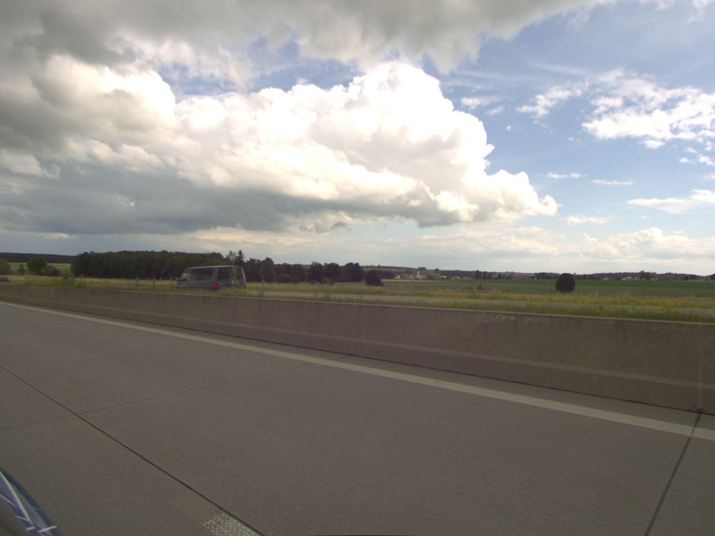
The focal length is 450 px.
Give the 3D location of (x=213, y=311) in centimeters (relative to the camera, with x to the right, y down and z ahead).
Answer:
(-364, 107, 1134)

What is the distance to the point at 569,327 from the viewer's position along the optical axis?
5560 millimetres

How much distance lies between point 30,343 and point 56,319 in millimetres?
6251

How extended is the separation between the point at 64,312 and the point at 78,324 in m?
6.02

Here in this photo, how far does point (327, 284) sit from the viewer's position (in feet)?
36.8

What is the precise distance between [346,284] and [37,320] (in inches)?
1065

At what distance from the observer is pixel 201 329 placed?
37.8ft

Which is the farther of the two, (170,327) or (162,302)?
(162,302)

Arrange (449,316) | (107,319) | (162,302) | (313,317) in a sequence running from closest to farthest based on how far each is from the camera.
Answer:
1. (449,316)
2. (313,317)
3. (162,302)
4. (107,319)

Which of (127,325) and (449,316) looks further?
(127,325)

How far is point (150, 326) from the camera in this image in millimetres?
12747

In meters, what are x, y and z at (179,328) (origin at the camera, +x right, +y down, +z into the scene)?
(-4.75, 1.59, 12.00)

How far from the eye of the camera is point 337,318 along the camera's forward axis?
27.2 feet

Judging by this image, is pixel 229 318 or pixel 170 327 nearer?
pixel 229 318

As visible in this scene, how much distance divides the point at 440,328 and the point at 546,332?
61.8 inches

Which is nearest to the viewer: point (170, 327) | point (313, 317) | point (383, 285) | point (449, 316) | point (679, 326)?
point (679, 326)

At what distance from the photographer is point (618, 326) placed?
17.1 feet

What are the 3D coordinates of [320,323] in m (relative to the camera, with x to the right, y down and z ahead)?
(-0.72, 1.04, 8.61)

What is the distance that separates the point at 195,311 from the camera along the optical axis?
11905 mm

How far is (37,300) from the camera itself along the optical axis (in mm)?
22516

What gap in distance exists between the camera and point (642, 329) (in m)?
5.02

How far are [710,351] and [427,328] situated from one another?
3518mm

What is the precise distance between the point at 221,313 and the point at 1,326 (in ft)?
24.1
